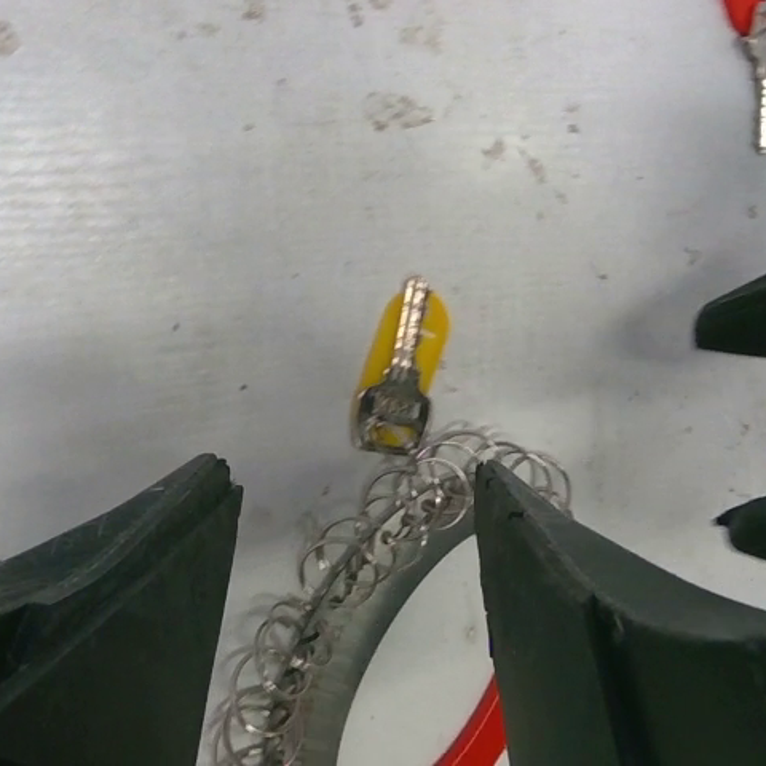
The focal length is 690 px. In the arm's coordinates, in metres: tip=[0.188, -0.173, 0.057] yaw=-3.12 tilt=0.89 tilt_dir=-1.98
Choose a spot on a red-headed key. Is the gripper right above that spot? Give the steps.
Red-headed key: pixel (762, 66)
Spot straight below the gripper: (275, 435)
Error right in the image ≈ 0.191 m
Error up in the image ≈ 0.130 m
Image right, in the arm's axes = (cos(yaw), sin(yaw)) = (cos(-3.12), sin(-3.12)) = (-1.000, -0.022)
Image up, in the arm's axes = (-sin(yaw), cos(yaw)) = (0.022, -1.000)
Move = error right × image right + error up × image up = 0.191 × (-1.000, -0.022) + 0.130 × (0.022, -1.000) = (-0.188, -0.134) m
Goal = tip + move = (0.188, -0.173) + (-0.188, -0.134) = (0.000, -0.307) m
Length of the move = √((-0.188)² + (-0.134)²) = 0.231 m
Lined up (within 0.02 m)? 0.231 ≥ 0.02, so no
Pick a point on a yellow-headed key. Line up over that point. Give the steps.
Yellow-headed key: pixel (399, 364)
Spot straight below the gripper: (275, 435)
Error right in the image ≈ 0.038 m
Error up in the image ≈ 0.019 m
Image right, in the arm's axes = (cos(yaw), sin(yaw)) = (cos(-3.12), sin(-3.12)) = (-1.000, -0.022)
Image up, in the arm's axes = (-sin(yaw), cos(yaw)) = (0.022, -1.000)
Move = error right × image right + error up × image up = 0.038 × (-1.000, -0.022) + 0.019 × (0.022, -1.000) = (-0.038, -0.020) m
Goal = tip + move = (0.188, -0.173) + (-0.038, -0.020) = (0.150, -0.193) m
Length of the move = √((-0.038)² + (-0.020)²) = 0.043 m
Lined up before the move (within 0.02 m)? 0.043 ≥ 0.02, so no
